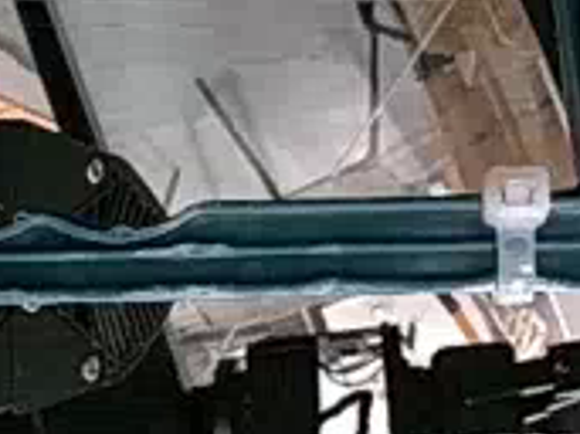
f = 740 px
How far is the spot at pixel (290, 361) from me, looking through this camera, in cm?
42.2 cm.

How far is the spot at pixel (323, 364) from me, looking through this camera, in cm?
43.0 cm.

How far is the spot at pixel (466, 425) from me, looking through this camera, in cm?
36.4 cm.

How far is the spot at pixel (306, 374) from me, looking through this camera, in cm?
41.9 cm.

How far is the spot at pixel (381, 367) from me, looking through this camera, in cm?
41.9 cm.

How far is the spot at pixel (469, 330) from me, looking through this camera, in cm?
62.6 cm.

